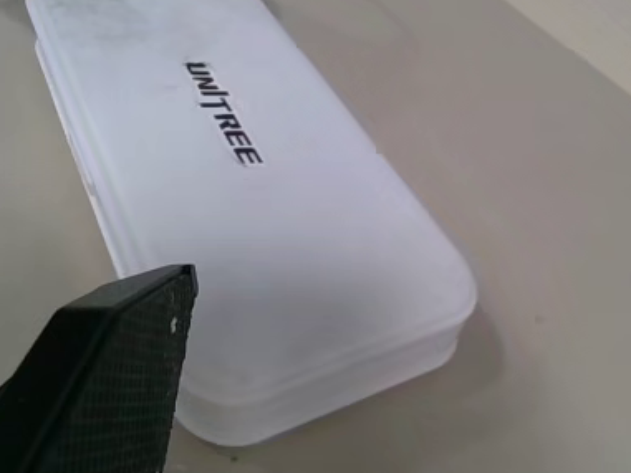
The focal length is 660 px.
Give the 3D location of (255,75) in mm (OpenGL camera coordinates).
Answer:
(-20, 55, -224)

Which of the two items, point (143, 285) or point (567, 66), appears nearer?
point (143, 285)

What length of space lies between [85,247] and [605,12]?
0.320 m

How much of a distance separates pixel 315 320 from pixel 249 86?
95 millimetres

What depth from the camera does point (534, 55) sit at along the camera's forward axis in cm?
31.9

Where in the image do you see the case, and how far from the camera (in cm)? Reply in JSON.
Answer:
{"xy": [254, 191], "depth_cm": 18.5}

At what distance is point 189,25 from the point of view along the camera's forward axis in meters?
0.241

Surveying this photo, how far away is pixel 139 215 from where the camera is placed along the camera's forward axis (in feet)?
0.581

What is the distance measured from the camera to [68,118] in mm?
206

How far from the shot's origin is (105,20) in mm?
238

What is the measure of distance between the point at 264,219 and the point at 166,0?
0.396 feet

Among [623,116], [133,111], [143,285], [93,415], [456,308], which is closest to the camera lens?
[93,415]

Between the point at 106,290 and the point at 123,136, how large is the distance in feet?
0.393

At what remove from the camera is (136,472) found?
77mm

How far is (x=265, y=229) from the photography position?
0.176 meters

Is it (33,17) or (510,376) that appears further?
(33,17)

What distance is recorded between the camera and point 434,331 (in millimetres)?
163

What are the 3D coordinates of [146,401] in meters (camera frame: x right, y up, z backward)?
(-0.021, -0.020, -0.082)
